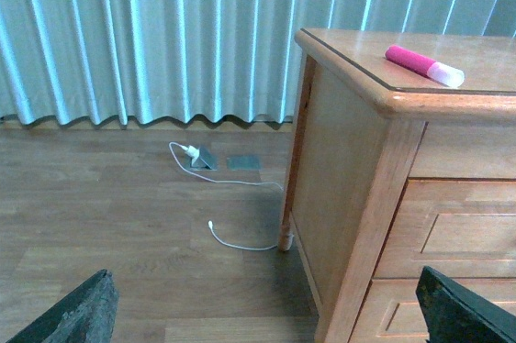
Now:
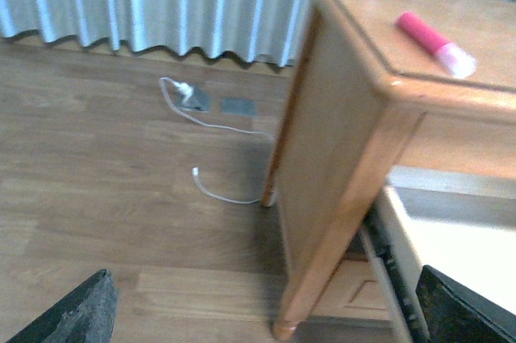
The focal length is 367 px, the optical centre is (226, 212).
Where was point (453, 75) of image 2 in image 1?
[446, 87]
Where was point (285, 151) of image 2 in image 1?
[296, 193]
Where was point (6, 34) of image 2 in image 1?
[26, 121]
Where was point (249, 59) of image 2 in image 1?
[249, 119]
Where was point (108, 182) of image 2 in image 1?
[128, 243]
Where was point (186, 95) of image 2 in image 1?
[194, 157]
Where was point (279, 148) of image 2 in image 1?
[291, 187]
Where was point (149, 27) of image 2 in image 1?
[154, 101]
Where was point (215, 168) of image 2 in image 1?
[229, 219]
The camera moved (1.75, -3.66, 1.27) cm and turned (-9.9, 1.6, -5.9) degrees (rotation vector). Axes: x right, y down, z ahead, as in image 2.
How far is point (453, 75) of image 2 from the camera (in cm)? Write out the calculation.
Same point in image 1: (446, 87)
Lens distortion: small
With the camera's turn undone = (446, 87) rotated by (9.9, -1.6, 5.9) degrees = (463, 39)
Parallax in y = 39 - 75 = -36 px
Pixels from centre = 39 - 212 = -173 px
Depth = (focal length × move down - pixels from centre × move ahead) / parallax = (367 × (-3.66) - (-173) × 1.27) / (-36) = (-1343.22 - (-219.71)) / (-36) = -1123.51 / (-36) = 31.2 cm
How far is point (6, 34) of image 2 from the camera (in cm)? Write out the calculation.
Same point in image 1: (26, 121)
Lens distortion: small
With the camera's turn undone = (26, 121) rotated by (9.9, -1.6, 5.9) degrees = (13, 25)
Parallax in y = 25 - 34 = -9 px, too small to triangulate
Depth by eye ≈ 144.3 cm
